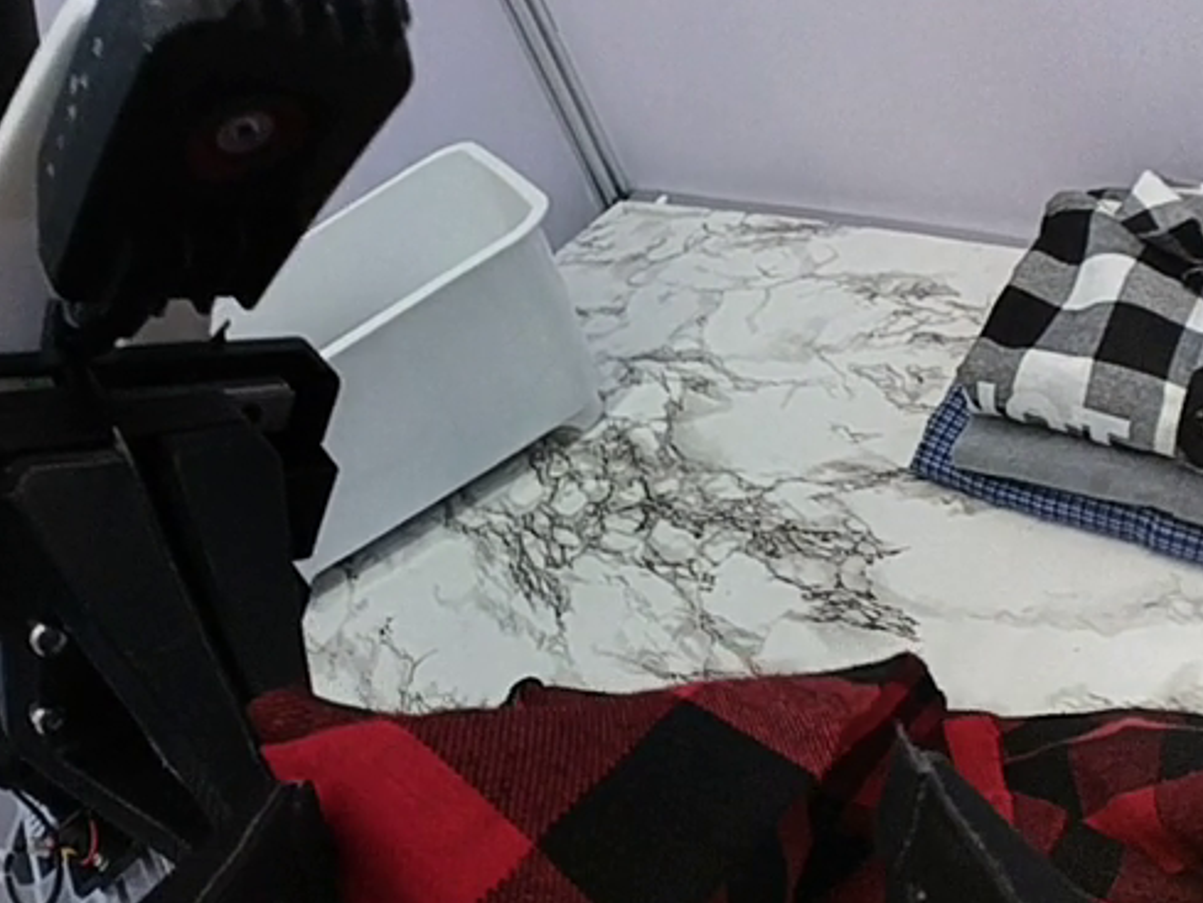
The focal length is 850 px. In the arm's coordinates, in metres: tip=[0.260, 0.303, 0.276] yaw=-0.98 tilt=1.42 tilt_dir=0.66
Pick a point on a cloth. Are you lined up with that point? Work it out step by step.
Cloth: pixel (670, 842)
Where the gripper would land if lowered straight down: (583, 828)
Offset right in the image ≈ 0.009 m
Offset up in the image ≈ -0.001 m
Image right, in the arm's axes = (cos(yaw), sin(yaw)) = (cos(-0.98), sin(-0.98)) = (0.557, -0.830)
Image up, in the arm's axes = (-sin(yaw), cos(yaw)) = (0.830, 0.557)
Move = offset right · image right + offset up · image up = 0.009 · (0.557, -0.830) + (-0.001) · (0.830, 0.557) = (0.004, -0.008) m
Goal = tip + move = (0.260, 0.303) + (0.004, -0.008) = (0.264, 0.295) m
Distance to move = √(0.004² + (-0.008)²) = 0.009 m
Lined up (within 0.02 m)? 0.009 < 0.02, so yes
